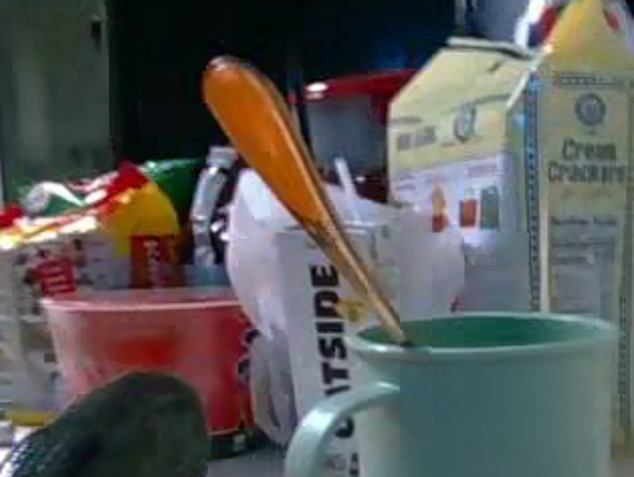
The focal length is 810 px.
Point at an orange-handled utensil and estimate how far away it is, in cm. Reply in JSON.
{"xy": [289, 158], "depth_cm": 17.9}
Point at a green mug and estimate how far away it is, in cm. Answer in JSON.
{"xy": [479, 465], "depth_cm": 21.7}
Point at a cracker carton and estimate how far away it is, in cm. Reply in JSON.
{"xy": [532, 180], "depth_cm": 36.5}
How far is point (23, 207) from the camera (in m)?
0.610
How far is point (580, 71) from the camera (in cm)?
36.6
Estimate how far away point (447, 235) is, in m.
0.393
